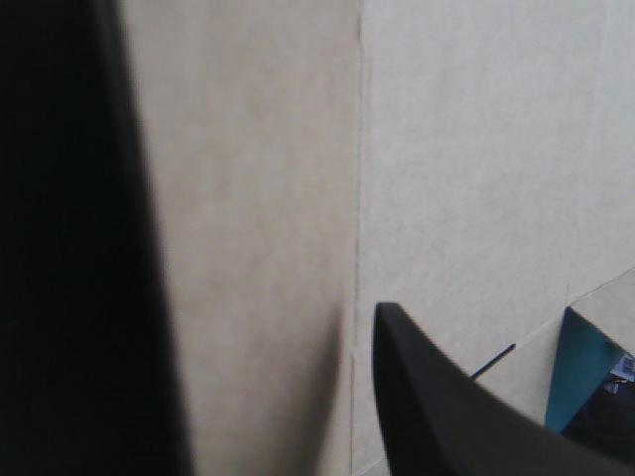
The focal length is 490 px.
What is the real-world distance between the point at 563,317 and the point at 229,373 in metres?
0.275

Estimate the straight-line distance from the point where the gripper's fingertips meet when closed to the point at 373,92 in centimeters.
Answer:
6.8

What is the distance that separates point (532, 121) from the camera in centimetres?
20.1

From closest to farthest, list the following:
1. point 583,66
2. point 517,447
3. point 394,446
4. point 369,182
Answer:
point 517,447 → point 394,446 → point 369,182 → point 583,66

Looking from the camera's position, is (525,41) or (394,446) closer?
(394,446)

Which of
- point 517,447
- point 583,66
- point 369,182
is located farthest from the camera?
point 583,66

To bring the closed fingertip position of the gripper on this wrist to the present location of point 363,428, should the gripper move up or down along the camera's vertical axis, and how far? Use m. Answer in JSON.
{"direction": "down", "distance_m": 0.044}

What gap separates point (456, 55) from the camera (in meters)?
0.155

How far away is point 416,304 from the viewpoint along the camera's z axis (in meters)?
0.177

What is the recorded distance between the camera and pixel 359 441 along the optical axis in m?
0.173

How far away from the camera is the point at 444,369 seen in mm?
86

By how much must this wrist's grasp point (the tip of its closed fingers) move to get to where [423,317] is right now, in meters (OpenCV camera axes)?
(0.039, 0.007, 0.062)

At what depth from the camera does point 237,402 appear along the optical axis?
0.243 feet

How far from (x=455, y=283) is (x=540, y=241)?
0.235ft

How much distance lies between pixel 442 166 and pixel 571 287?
0.566 ft

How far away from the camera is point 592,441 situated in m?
0.314

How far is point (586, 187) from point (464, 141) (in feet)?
0.426

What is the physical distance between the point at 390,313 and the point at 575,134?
0.176 metres

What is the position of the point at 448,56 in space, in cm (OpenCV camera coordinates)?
(4.2, -4.9, 15.3)

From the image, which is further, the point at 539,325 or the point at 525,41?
the point at 539,325

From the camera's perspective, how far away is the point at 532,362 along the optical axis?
276 mm

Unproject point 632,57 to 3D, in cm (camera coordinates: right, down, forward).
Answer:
(16.6, -8.2, 25.8)

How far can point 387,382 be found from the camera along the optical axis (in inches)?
4.07

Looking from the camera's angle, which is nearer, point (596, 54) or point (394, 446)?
point (394, 446)

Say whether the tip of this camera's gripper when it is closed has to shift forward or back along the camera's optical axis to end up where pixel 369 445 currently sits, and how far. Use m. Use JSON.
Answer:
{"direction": "forward", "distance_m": 0.058}

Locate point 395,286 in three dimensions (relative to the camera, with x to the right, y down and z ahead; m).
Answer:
(0.028, 0.024, 0.165)

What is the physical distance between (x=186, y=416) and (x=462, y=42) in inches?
5.43
